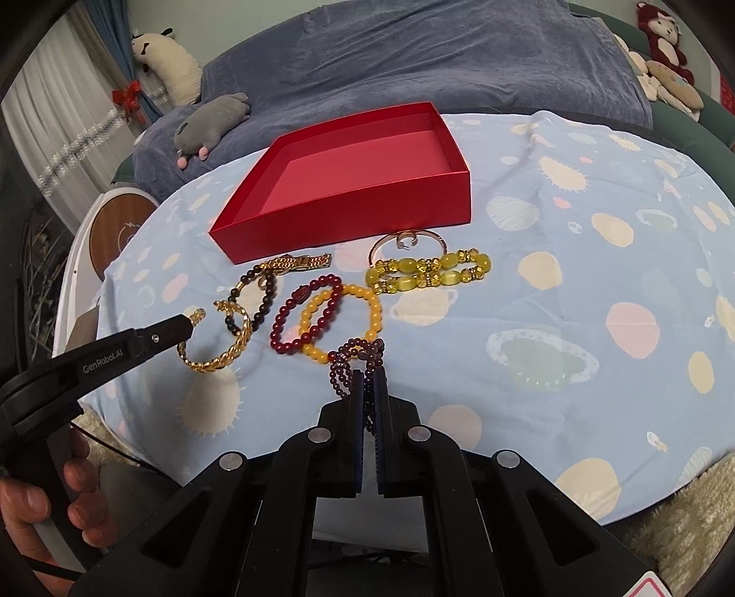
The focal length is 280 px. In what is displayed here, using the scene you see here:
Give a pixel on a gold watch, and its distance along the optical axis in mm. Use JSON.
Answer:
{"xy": [299, 262], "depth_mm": 245}

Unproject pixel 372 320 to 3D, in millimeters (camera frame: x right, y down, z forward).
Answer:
(2, 8, 190)

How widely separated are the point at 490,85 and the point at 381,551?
1.11 m

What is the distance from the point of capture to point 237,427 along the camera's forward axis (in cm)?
16.9

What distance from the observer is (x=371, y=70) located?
90.2 centimetres

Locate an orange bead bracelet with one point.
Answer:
[375,312]

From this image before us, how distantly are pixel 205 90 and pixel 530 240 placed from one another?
1.90 meters

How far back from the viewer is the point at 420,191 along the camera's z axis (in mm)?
200

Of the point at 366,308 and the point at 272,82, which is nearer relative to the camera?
the point at 366,308

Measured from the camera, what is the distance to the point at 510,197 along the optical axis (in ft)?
0.74

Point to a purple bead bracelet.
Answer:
(356,351)

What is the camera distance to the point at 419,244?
22.4cm

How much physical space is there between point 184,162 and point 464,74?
1.20 meters

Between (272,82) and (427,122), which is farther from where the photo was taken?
(272,82)

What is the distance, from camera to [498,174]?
258 millimetres

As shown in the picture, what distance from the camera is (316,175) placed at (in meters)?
0.35

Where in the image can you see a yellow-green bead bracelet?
[426,271]

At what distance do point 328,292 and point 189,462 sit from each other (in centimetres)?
17.2

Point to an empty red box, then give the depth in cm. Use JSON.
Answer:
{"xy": [348, 215], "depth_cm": 22.4}

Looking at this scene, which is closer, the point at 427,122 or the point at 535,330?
the point at 535,330

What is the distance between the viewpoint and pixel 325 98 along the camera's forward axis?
890mm

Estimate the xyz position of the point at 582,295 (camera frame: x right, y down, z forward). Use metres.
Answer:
(0.147, -0.010, 0.156)

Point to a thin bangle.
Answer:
(438,239)
